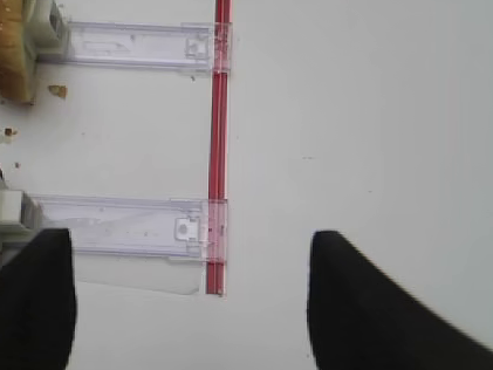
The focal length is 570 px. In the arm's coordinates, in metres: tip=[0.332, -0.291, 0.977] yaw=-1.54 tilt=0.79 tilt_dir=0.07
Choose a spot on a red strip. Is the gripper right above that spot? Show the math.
Red strip: pixel (217, 176)
Where the gripper would land: (203, 335)
Gap right in the image: about 0.010 m
Gap up in the image: about 0.095 m
Image right, in the arm's axes = (cos(yaw), sin(yaw)) = (cos(-1.54), sin(-1.54)) = (0.031, -1.000)
Image up, in the arm's axes = (-sin(yaw), cos(yaw)) = (1.000, 0.031)
Move = gap right * image right + gap up * image up = 0.010 * (0.031, -1.000) + 0.095 * (1.000, 0.031) = (0.095, -0.007) m
New position = tip + move = (0.332, -0.291) + (0.095, -0.007) = (0.427, -0.298) m
Length of the move = sqrt(0.095^2 + (-0.007)^2) = 0.095 m
Lined up (within 0.02 m)? 0.095 >= 0.02, so no
